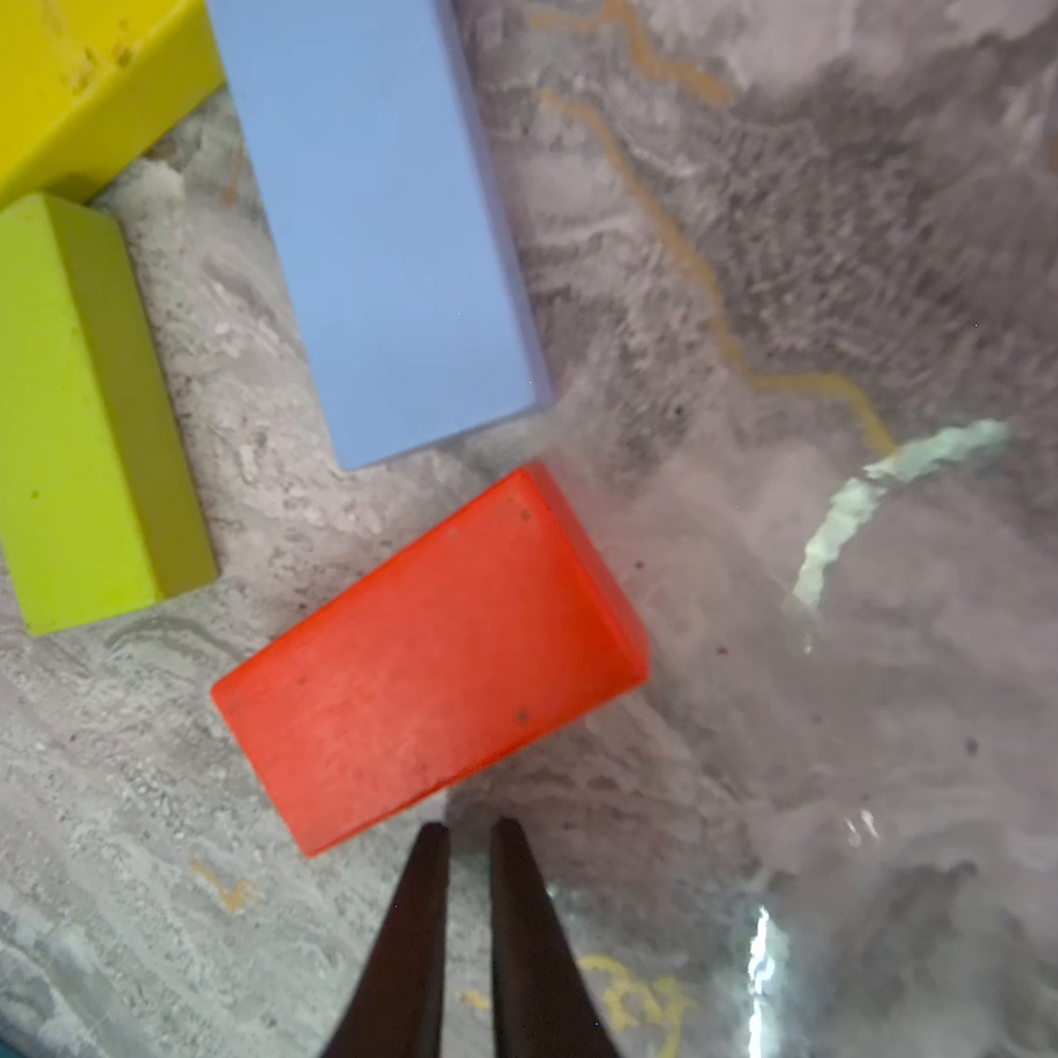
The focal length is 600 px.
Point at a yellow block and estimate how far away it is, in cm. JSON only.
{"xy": [18, 93], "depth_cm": 8.6}
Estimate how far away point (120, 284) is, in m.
0.098
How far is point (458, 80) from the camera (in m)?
0.071
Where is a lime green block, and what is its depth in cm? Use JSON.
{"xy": [36, 310], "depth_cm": 9.1}
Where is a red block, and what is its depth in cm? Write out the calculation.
Pixel: (483, 641)
Endpoints: (373, 572), (488, 765)
Apparent size = √((488 − 373)² + (765 − 572)²) = 225 px
True size ≈ 2.9 cm
Distance = focal length × true size / apparent size = 600 × 2.9 / 225 = 7.7 cm
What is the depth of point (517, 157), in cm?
8.2
